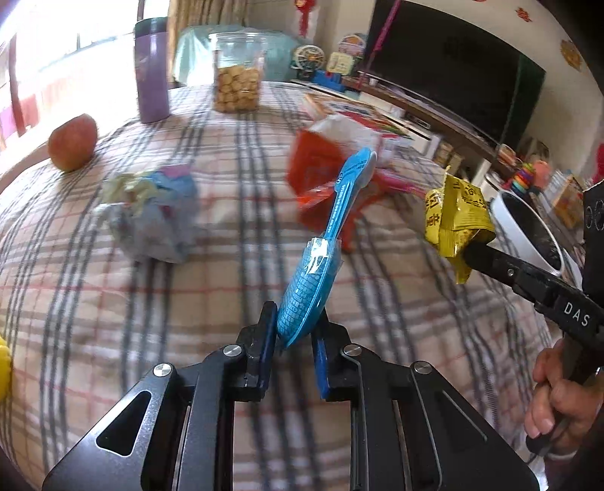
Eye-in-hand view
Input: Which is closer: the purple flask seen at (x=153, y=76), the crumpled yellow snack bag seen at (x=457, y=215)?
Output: The crumpled yellow snack bag.
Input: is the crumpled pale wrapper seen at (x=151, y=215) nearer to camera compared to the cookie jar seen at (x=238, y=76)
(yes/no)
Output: Yes.
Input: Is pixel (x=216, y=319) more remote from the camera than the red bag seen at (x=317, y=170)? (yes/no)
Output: No.
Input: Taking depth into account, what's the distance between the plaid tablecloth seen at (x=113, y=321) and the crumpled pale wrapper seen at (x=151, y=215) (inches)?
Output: Approximately 2.9 in.
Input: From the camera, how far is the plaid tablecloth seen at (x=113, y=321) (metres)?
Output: Approximately 0.112 m.
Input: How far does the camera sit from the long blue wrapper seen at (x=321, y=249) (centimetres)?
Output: Approximately 9.5 cm.
